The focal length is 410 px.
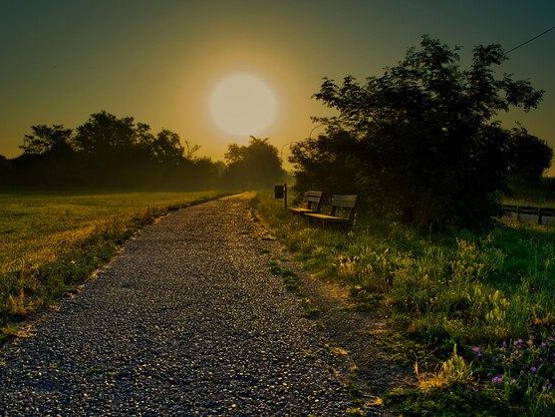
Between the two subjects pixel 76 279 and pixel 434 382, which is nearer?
pixel 434 382

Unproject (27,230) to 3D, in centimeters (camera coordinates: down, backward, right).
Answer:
(77, -1416, -856)

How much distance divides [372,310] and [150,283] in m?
3.55

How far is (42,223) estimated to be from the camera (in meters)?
16.7

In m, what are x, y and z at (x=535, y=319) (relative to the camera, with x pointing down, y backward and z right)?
(1.15, -4.12, 2.67)

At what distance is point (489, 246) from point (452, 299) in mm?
5292

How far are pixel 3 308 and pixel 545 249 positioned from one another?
9.69 metres

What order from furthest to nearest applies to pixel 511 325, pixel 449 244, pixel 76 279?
pixel 449 244 → pixel 76 279 → pixel 511 325

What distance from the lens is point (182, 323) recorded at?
4.66 metres

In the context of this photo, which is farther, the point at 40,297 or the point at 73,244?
the point at 73,244

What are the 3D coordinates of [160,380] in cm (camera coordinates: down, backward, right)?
(138, -328, -93)

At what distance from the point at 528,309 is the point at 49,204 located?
34.4m

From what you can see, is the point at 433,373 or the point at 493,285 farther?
the point at 493,285

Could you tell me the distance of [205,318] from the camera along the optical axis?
15.8 feet

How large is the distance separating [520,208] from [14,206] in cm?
3128

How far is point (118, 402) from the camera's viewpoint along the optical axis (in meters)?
2.95

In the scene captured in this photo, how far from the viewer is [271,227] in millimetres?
13974

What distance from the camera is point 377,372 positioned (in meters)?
3.42

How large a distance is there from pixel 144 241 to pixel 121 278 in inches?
167

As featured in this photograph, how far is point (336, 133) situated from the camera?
46.8ft

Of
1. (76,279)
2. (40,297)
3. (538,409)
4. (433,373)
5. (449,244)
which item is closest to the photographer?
(538,409)

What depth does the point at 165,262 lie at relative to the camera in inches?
325

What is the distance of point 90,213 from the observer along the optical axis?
22.0m
